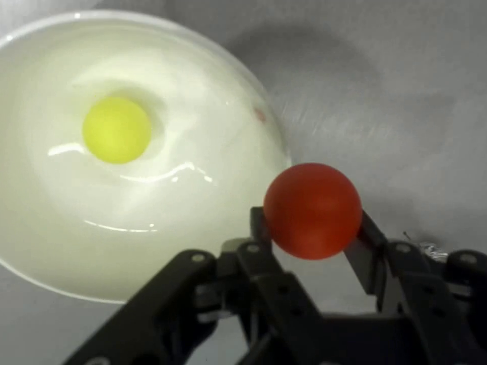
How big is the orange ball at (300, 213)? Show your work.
Actual size: about 3.7 cm
Opposite edges: (266, 223), (359, 198)
Size in pixels = sqrt((359 - 266)^2 + (223 - 198)^2) = 96 px
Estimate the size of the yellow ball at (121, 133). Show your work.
Actual size: about 3.5 cm
Opposite edges: (87, 113), (145, 147)
Size in pixels = sqrt((145 - 87)^2 + (147 - 113)^2) = 67 px
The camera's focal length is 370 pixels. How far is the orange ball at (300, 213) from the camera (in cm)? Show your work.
Distance from the camera = focal length * actual size / size in pixels = 370 * 3.7 / 96 = 14.3 cm
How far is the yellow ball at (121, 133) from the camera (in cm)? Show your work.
Distance from the camera = focal length * actual size / size in pixels = 370 * 3.5 / 67 = 19.3 cm
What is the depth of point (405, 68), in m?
0.258
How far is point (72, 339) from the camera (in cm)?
37.4
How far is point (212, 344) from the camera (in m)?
0.412
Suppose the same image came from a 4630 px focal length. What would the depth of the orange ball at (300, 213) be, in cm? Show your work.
Distance from the camera = focal length * actual size / size in pixels = 4630 * 3.7 / 96 = 178.4 cm
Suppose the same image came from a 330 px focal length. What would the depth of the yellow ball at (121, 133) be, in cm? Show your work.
Distance from the camera = focal length * actual size / size in pixels = 330 * 3.5 / 67 = 17.2 cm
